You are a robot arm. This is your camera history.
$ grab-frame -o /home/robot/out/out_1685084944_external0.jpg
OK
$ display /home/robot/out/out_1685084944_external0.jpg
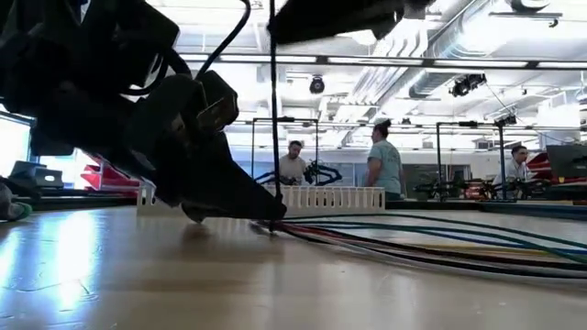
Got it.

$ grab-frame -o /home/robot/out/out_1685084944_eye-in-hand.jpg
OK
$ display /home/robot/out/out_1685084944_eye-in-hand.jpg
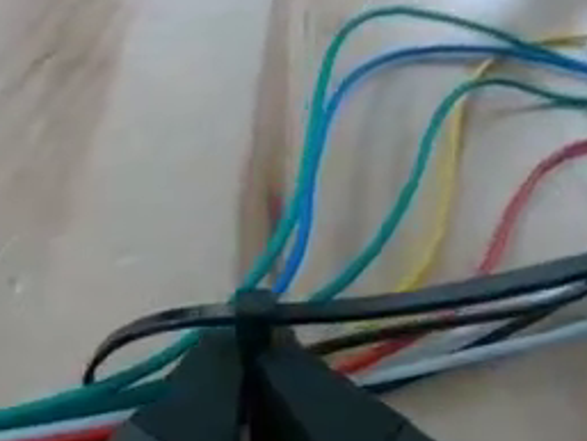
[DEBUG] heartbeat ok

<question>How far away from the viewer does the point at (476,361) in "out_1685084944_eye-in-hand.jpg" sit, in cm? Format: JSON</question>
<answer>{"answer_cm": 16.0}</answer>
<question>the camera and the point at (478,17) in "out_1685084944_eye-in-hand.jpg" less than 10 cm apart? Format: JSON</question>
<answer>{"answer": false}</answer>
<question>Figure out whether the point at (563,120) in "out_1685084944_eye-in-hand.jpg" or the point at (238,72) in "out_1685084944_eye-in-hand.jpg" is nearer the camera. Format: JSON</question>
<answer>{"answer": "point at (238,72) in \"out_1685084944_eye-in-hand.jpg\""}</answer>
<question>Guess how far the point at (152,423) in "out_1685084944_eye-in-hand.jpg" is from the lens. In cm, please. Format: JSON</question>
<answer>{"answer_cm": 7.3}</answer>
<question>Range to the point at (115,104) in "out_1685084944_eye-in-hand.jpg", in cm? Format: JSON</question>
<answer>{"answer_cm": 16.9}</answer>
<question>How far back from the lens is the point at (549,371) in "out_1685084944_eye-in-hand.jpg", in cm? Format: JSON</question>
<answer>{"answer_cm": 16.8}</answer>
